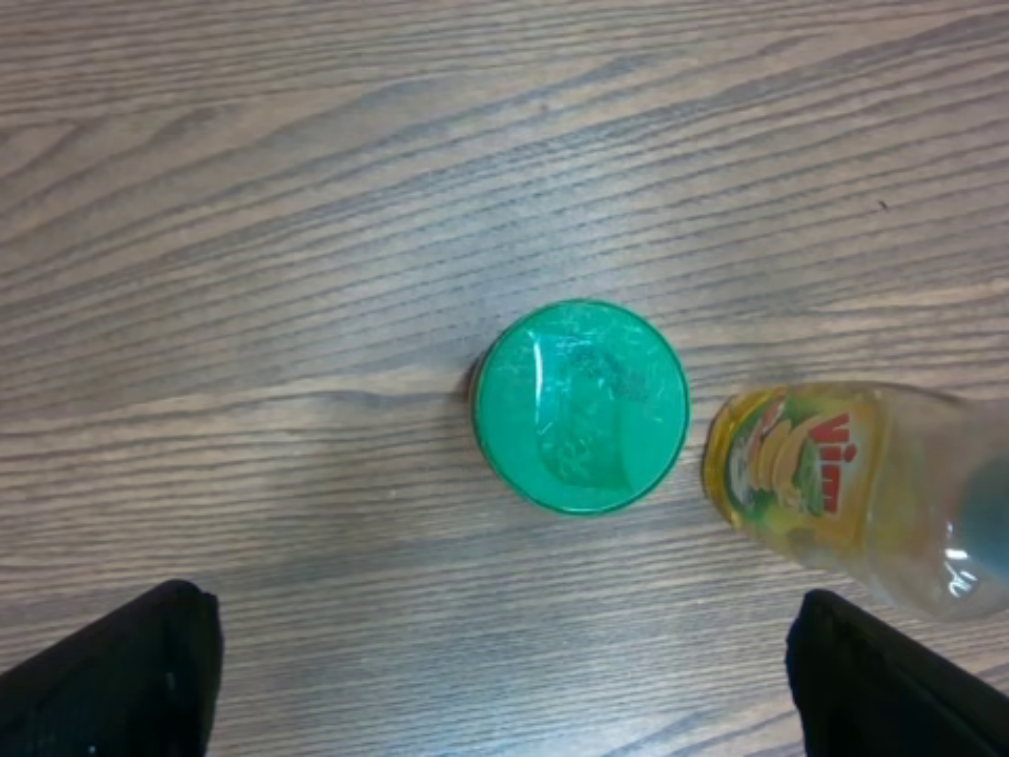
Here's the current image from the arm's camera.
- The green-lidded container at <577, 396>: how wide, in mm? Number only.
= 64
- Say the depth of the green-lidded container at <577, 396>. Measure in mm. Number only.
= 205
